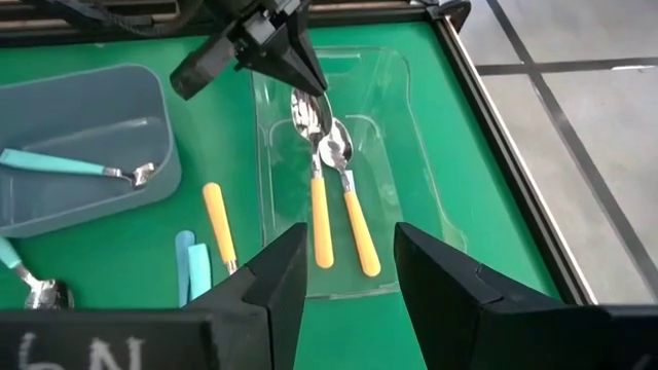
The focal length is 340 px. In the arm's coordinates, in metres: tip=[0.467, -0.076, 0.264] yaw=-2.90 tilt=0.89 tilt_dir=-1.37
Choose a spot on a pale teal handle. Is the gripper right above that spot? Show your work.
Pale teal handle: at (22, 159)
Where the gripper would land: (322, 335)
Error right in the picture ≈ -0.334 m
Error up in the picture ≈ 0.166 m
Picture right, in the arm's axes = (cos(yaw), sin(yaw)) = (cos(-2.90), sin(-2.90)) = (-0.971, -0.239)
Picture up, in the arm's axes = (-sin(yaw), cos(yaw)) = (0.239, -0.971)
Move = error right × picture right + error up × picture up = -0.334 × (-0.971, -0.239) + 0.166 × (0.239, -0.971) = (0.364, -0.081) m
New position = tip + move = (0.467, -0.076) + (0.364, -0.081) = (0.831, -0.157) m
Length of the move = √(0.364² + (-0.081)²) = 0.373 m
Lined up (within 0.02 m)? 0.373 ≥ 0.02, so no
